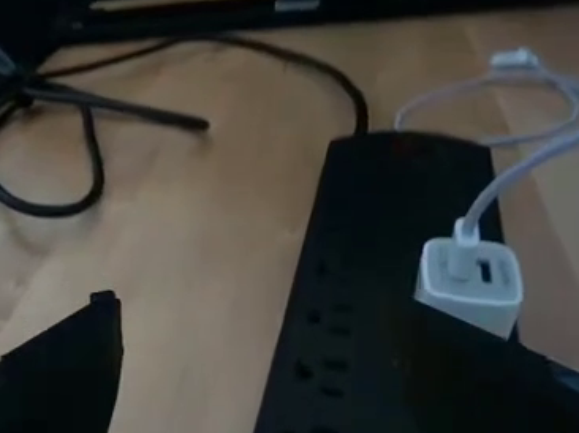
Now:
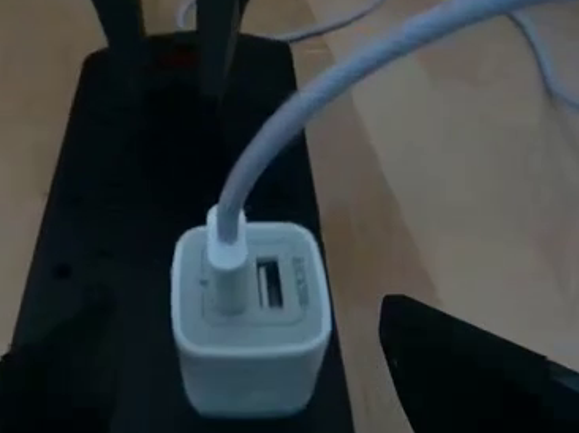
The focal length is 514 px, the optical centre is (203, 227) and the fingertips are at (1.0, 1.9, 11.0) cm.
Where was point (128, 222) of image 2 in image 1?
[367, 248]
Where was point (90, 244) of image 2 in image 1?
[340, 258]
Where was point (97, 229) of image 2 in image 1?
[345, 250]
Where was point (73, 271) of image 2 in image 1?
[329, 272]
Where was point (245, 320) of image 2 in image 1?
[468, 285]
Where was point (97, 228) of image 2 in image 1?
[345, 249]
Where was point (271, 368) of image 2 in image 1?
[483, 311]
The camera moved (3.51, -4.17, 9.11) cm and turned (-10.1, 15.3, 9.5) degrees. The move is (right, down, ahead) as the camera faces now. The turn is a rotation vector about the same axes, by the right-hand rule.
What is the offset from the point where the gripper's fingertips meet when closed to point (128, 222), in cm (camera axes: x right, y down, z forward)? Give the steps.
Match in image 1: (367, 248)
Lens distortion: small
With the camera's turn undone = (367, 248) rotated by (10.1, -15.3, -9.5) degrees = (220, 143)
Shift in x = 220 - 128 = 92 px
Pixels from centre = 220 - 203 = 17 px
Depth = (focal length × move right - pixels from centre × move ahead) / shift = (514 × 3.51 - 17 × 9.11) / 92 = (1804.14 - 154.87) / 92 = 1649.27 / 92 = 17.9 cm
Right of the camera = (x - centre x) × depth / focal length = (128 - 203) × 17.9 / 514 = -2.6 cm
Down from the camera = (y - centre y) × depth / focal length = (222 - 227) × 17.9 / 514 = -0.2 cm
From the fingertips = (right, down, depth) - fingertips = (-2.6, -0.2, 17.9) - (1.0, 1.9, 11.0) = (-3.6, -2.1, 6.9) cm
Would closing now pinch that exact spot? no
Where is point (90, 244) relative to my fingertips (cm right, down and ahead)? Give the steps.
Match in image 1: (340, 258)
Lens distortion: small
With the camera's turn undone = (340, 258) rotated by (10.1, -15.3, -9.5) degrees = (196, 156)
Shift in x = 196 - 90 = 106 px
Pixels from centre = 196 - 203 = -7 px
Depth = (focal length × move right - pixels from centre × move ahead) / shift = (514 × 3.51 - (-7) × 9.11) / 106 = (1804.14 - (-63.77)) / 106 = 1867.91 / 106 = 17.6 cm
Right of the camera = (x - centre x) × depth / focal length = (90 - 203) × 17.6 / 514 = -3.9 cm
Down from the camera = (y - centre y) × depth / focal length = (244 - 227) × 17.6 / 514 = 0.6 cm
From the fingertips = (right, down, depth) - fingertips = (-3.9, 0.6, 17.6) - (1.0, 1.9, 11.0) = (-4.9, -1.3, 6.6) cm
Would closing now pinch that exact spot? no
